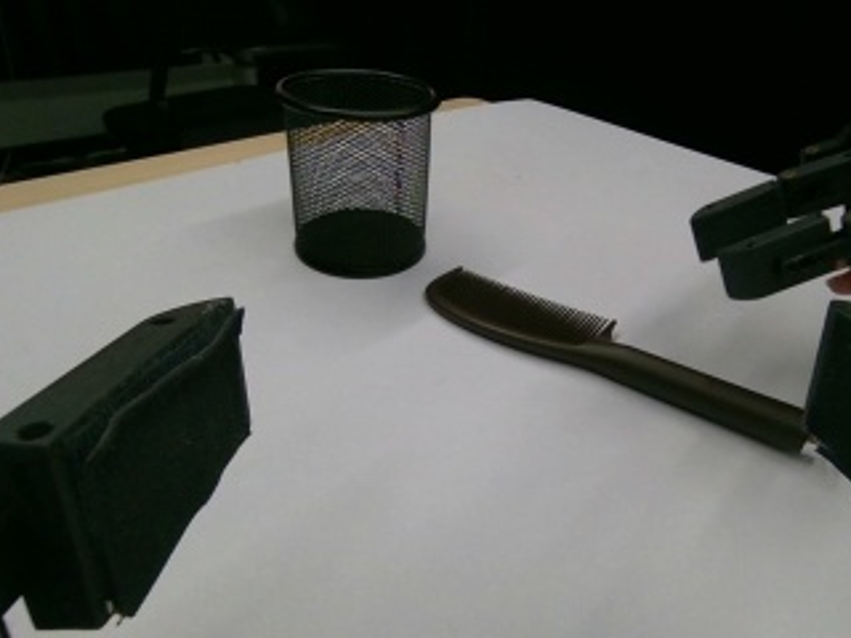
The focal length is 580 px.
**For someone standing opposite the camera and facing it, is the cup near (363, 134) to their right or left of the handle near (735, 405)?**
Right.

**Should a gripper that must stay clear of the comb near (503, 312) avoid moving left from the cup near (363, 134), as seen by the camera?**
No.

**To shrink the gap between the comb near (503, 312) and the handle near (735, 405), which way in the picture should the comb near (503, 312) be slid, left or right?**
Right.

